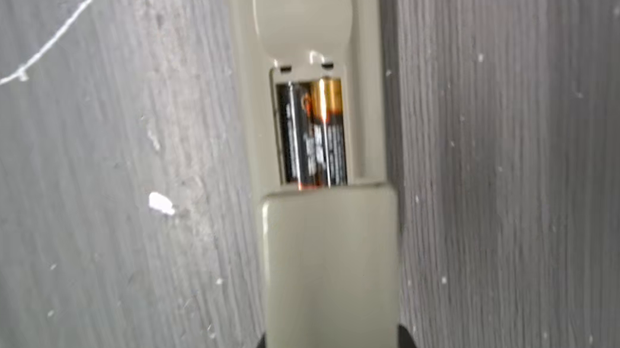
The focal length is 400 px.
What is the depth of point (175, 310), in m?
0.17
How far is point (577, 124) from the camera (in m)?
0.15
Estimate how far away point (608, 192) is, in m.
0.15
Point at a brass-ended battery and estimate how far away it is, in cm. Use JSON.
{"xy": [311, 108], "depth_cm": 13.0}
